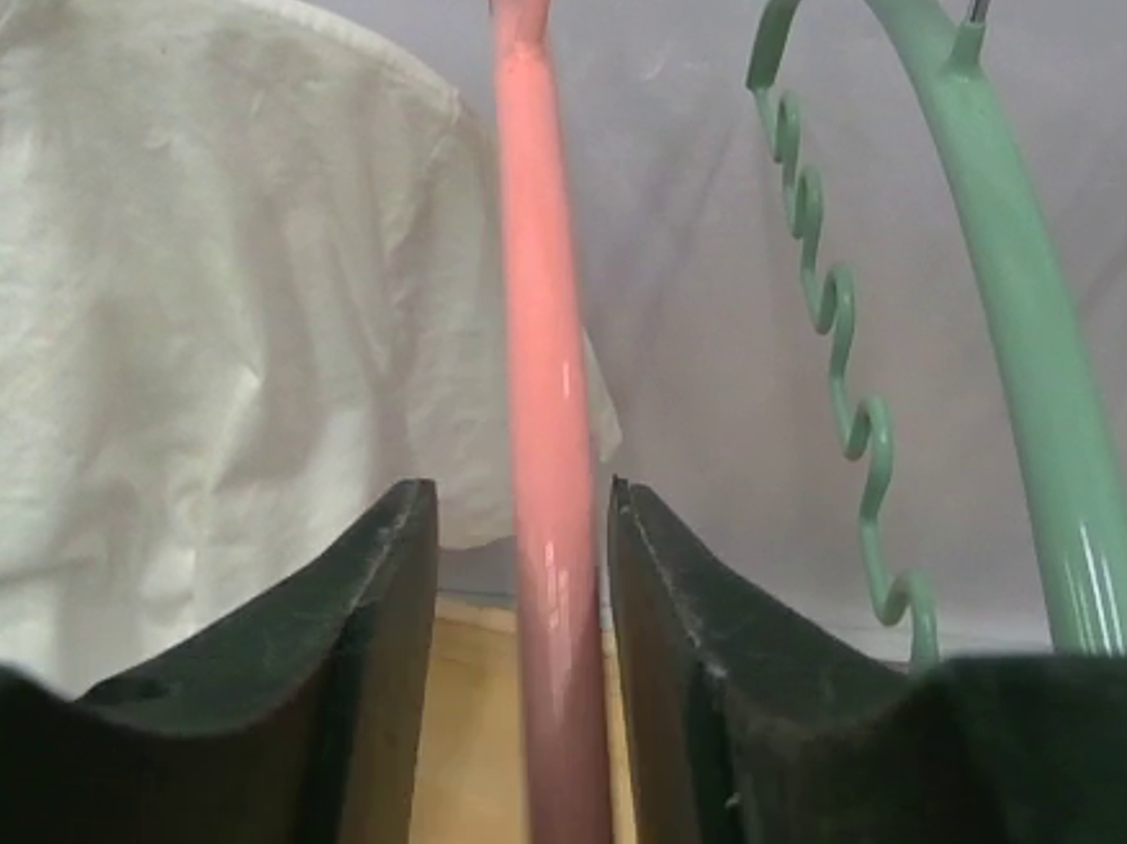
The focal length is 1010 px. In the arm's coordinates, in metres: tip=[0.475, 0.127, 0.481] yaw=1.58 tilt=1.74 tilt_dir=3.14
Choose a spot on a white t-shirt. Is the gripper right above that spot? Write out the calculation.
White t-shirt: at (117, 248)
Spot straight below the gripper: (519, 503)
Gap right in the image ≈ -0.126 m
Gap up in the image ≈ 0.154 m
Image right, in the arm's axes = (cos(yaw), sin(yaw)) = (cos(1.58), sin(1.58)) = (-0.009, 1.000)
Image up, in the arm's axes = (-sin(yaw), cos(yaw)) = (-1.000, -0.009)
Move = gap right × image right + gap up × image up = -0.126 × (-0.009, 1.000) + 0.154 × (-1.000, -0.009) = (-0.153, -0.127) m
Target = tip + move = (0.475, 0.127) + (-0.153, -0.127) = (0.322, 0.000) m
Distance to move = √((-0.153)² + (-0.127)²) = 0.199 m
Lined up (within 0.02 m)? 0.199 ≥ 0.02, so no
